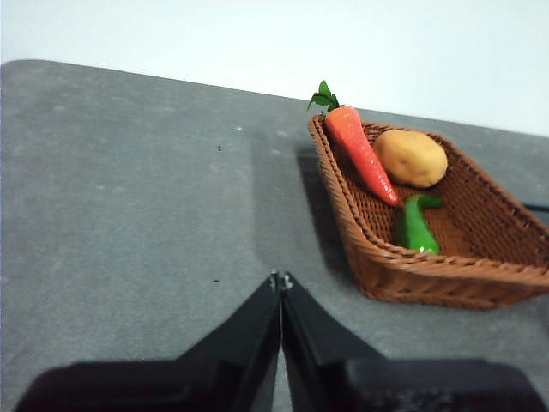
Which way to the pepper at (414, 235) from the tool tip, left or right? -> That's right.
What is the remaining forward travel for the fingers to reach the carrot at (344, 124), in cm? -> 35.0 cm.
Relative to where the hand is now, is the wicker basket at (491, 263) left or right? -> right
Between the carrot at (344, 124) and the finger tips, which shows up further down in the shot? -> The finger tips are further down in the shot.
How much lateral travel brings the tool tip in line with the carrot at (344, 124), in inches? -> Around 2.9 in to the right.
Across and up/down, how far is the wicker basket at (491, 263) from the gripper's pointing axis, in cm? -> It's 14.9 cm to the right and 6.3 cm down.
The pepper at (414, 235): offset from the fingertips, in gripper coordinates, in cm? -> In the gripper's frame, the offset from the fingertips to the pepper at (414, 235) is 11.5 cm to the right, 6.9 cm down and 19.0 cm forward.
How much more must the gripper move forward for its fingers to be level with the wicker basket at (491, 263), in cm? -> Roughly 13.1 cm ahead of the tips.
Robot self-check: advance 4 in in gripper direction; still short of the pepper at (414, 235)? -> Yes
